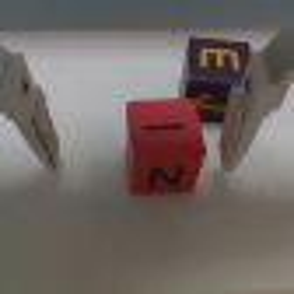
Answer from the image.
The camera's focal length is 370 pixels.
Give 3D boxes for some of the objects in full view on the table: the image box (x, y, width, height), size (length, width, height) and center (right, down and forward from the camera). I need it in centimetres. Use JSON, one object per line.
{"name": "red letter cube", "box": [126, 98, 80, 98], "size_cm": [3.3, 3.2, 3.9], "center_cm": [0.7, 0.1, 17.8]}

